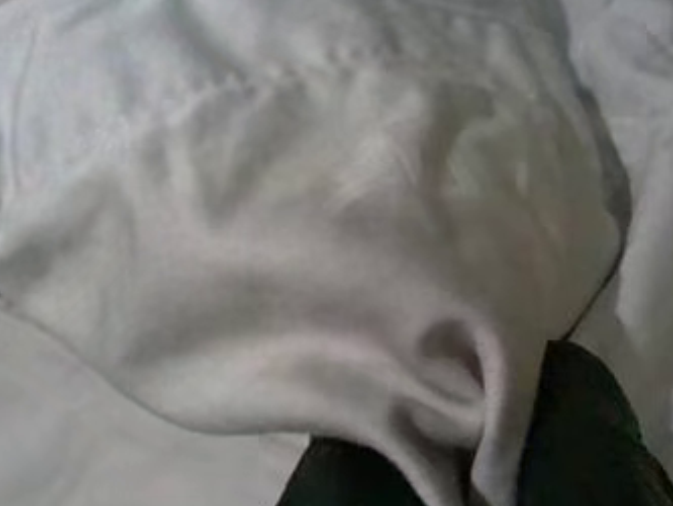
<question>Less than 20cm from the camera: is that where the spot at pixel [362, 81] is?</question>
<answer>yes</answer>
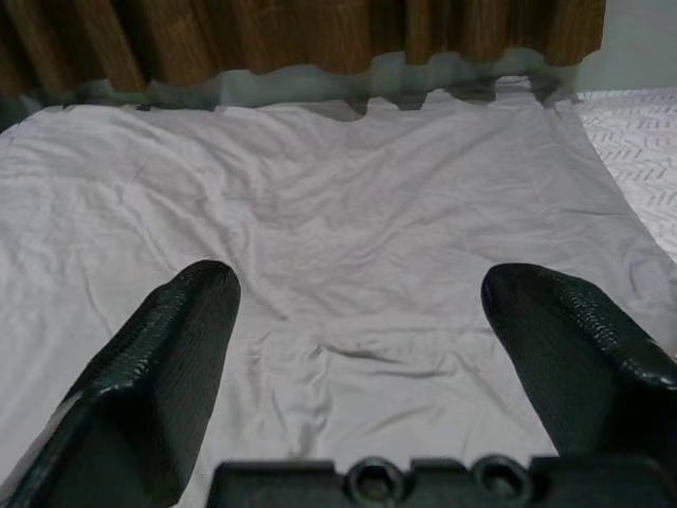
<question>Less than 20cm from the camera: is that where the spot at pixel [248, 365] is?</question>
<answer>no</answer>
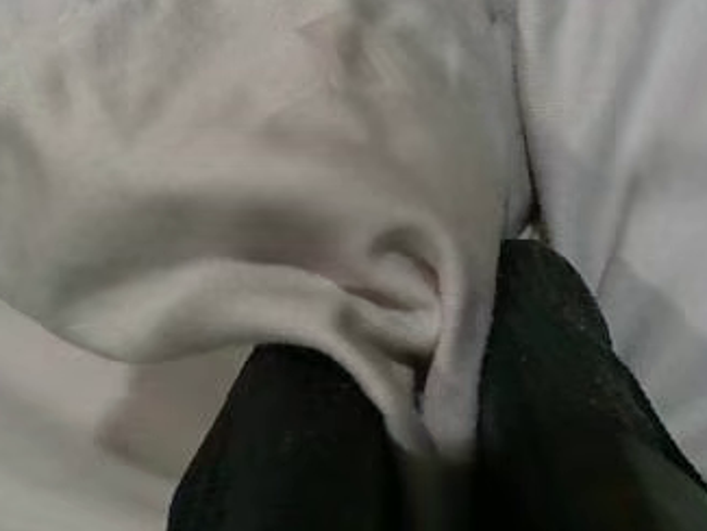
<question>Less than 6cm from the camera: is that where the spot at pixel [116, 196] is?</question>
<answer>no</answer>
